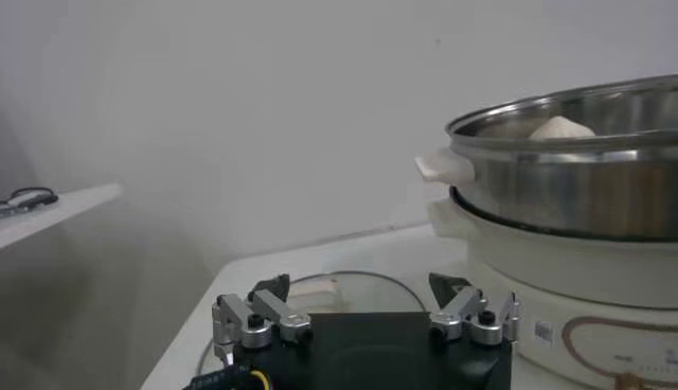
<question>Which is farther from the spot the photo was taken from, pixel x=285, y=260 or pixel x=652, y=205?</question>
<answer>pixel x=285, y=260</answer>
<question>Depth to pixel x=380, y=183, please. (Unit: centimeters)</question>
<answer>approx. 66.8 centimeters</answer>
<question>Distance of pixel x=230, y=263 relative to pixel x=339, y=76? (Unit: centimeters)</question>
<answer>approx. 41.8 centimeters</answer>
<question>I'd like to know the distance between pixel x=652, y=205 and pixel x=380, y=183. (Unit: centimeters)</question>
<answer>approx. 46.8 centimeters</answer>
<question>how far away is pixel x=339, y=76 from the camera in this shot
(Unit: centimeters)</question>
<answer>approx. 60.8 centimeters</answer>
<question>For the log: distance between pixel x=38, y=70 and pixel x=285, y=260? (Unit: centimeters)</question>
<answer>approx. 54.9 centimeters</answer>
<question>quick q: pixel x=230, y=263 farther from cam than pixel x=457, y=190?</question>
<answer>yes</answer>
